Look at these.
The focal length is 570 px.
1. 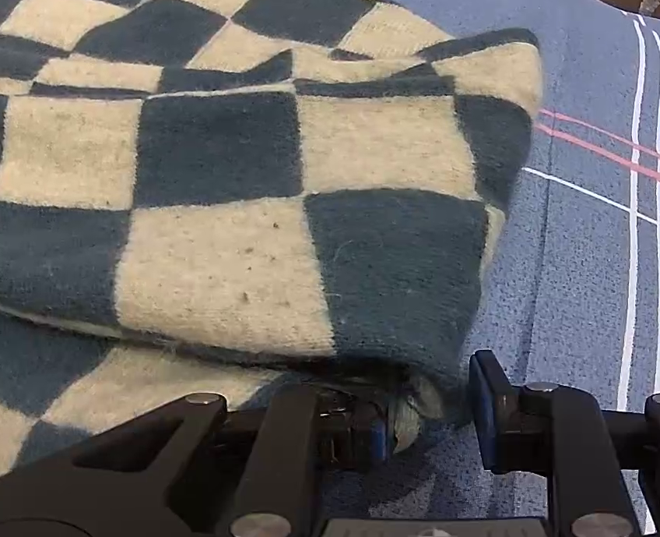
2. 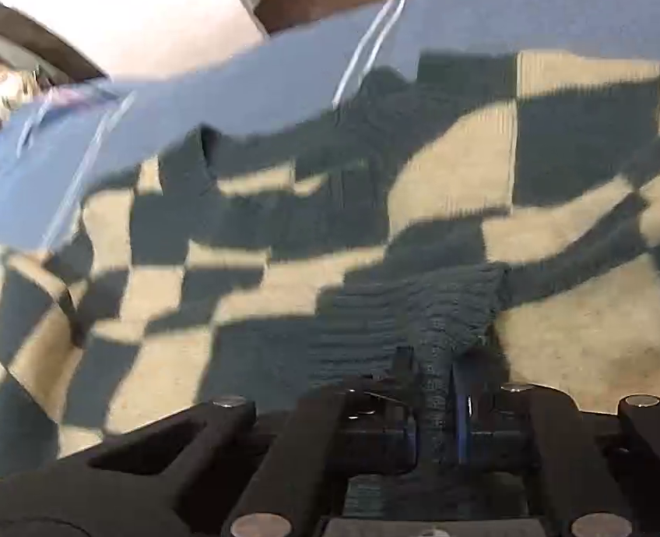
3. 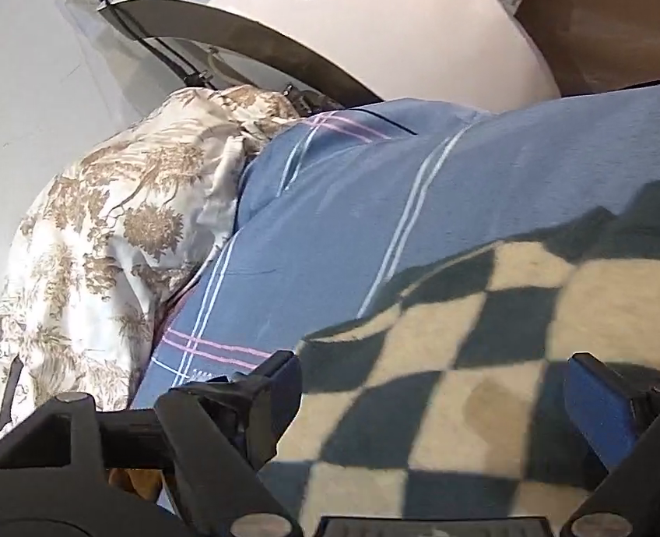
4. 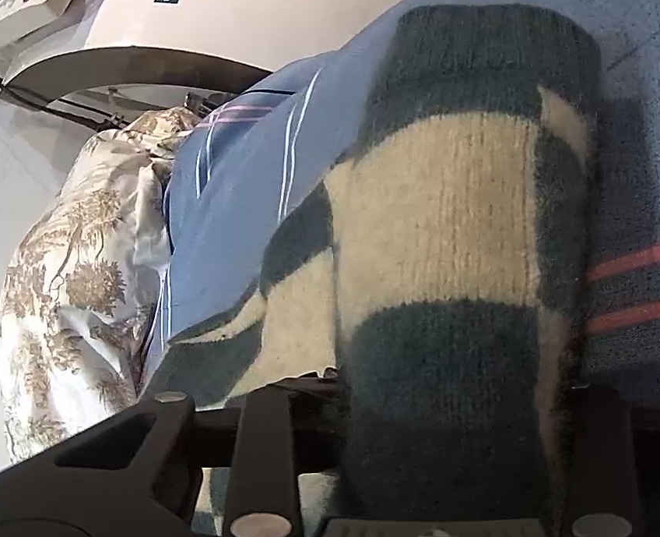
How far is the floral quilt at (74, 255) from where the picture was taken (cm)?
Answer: 66.8 cm.
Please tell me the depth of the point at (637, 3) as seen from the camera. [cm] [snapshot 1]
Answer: 81.1 cm.
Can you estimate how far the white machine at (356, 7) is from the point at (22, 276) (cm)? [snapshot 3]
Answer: 66.1 cm.
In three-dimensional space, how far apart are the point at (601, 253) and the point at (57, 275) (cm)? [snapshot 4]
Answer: 66.1 cm.
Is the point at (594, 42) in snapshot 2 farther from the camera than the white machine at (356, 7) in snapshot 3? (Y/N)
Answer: N.
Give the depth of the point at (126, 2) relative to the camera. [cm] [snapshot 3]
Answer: 86.8 cm.
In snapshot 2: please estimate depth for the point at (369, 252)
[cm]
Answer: 21.7 cm.
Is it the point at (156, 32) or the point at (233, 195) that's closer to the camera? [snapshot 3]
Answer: The point at (233, 195).
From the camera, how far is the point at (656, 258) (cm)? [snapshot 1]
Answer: 19.6 cm.
